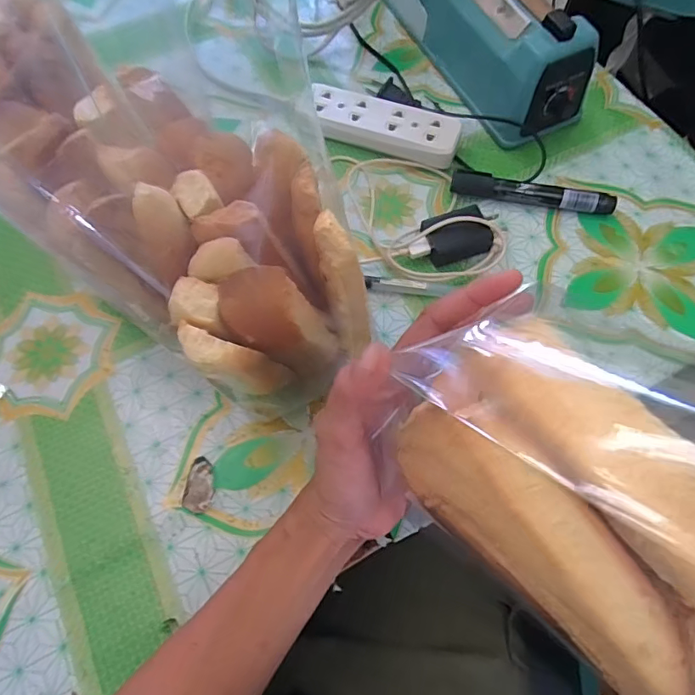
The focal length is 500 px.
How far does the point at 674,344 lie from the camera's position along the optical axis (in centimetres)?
36.3

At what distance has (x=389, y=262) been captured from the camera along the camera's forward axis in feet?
1.273

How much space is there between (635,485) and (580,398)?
0.038 metres

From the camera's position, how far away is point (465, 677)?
365mm

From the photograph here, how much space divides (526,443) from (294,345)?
13.1 cm

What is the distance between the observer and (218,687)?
249 mm

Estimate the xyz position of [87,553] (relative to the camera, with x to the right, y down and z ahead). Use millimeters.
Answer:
(-163, 129, 313)

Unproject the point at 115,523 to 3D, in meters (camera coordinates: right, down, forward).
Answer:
(-0.149, 0.113, 0.321)

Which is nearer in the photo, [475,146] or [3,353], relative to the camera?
[3,353]

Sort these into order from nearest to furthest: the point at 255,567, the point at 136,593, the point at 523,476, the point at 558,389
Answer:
the point at 523,476
the point at 558,389
the point at 255,567
the point at 136,593

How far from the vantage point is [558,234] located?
16.01 inches

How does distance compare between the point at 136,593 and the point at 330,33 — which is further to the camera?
the point at 330,33

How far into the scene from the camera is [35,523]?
0.321 m

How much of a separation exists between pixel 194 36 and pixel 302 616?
0.517m

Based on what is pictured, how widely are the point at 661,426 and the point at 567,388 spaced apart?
0.117 ft

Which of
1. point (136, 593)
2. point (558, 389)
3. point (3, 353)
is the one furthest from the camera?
point (3, 353)

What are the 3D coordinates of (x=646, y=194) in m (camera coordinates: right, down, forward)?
(0.251, -0.129, 0.419)

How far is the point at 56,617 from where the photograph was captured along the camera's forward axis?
0.299 metres

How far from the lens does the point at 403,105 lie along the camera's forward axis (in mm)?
435

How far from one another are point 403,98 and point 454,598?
17.00 inches

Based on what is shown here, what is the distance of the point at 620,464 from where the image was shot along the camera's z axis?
0.185 metres

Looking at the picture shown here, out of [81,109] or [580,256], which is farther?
[580,256]

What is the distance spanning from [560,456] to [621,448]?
0.024 meters
